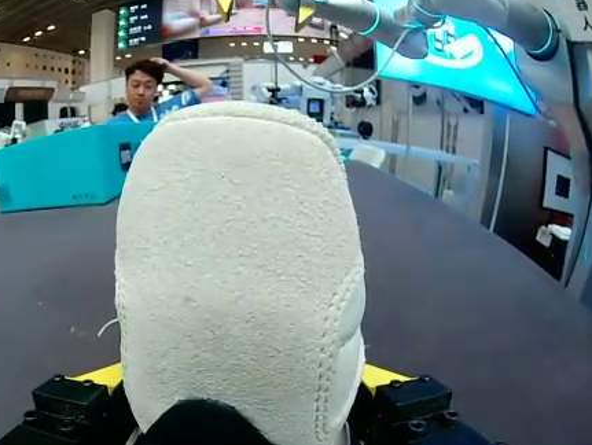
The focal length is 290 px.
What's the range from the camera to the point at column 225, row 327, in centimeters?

5.0 centimeters

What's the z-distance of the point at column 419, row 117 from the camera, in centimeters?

396.3 centimeters

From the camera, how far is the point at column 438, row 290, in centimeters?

23.2 centimeters

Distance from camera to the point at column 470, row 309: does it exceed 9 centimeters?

yes

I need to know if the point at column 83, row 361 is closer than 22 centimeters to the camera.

yes

